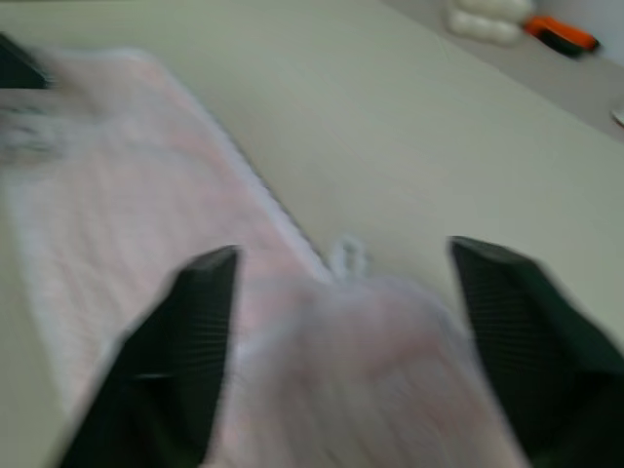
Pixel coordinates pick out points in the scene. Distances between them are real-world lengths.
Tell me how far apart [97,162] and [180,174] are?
4.8 centimetres

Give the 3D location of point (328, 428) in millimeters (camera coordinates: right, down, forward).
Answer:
(7, 66, 129)

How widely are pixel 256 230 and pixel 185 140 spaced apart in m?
0.082

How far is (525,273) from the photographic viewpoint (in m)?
0.073

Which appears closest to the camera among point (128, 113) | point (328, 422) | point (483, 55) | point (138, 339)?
point (138, 339)

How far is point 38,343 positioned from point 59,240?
0.052m

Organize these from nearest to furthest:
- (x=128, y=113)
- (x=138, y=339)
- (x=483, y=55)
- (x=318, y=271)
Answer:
(x=138, y=339), (x=318, y=271), (x=128, y=113), (x=483, y=55)

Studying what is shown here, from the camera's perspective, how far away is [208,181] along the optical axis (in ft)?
0.703

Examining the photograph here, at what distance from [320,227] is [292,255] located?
0.028 meters

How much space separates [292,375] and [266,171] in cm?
12.9

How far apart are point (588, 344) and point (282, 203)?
0.167 m

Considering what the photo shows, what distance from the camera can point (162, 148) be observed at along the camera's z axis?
0.748 feet

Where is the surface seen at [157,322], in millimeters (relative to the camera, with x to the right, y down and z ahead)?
(-27, 16, 69)

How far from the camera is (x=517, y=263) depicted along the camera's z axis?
0.251 ft

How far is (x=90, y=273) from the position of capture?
0.170 m

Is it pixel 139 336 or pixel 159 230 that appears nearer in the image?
pixel 139 336

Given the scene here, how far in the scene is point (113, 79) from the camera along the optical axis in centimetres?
27.1

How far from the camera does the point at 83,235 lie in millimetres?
183

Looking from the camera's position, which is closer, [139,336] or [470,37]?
[139,336]

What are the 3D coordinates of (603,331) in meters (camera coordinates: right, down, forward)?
(0.049, 0.016, 0.064)

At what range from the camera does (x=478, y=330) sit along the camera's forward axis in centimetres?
8.8

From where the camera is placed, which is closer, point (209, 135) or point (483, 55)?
point (209, 135)

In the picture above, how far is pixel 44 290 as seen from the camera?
0.163m
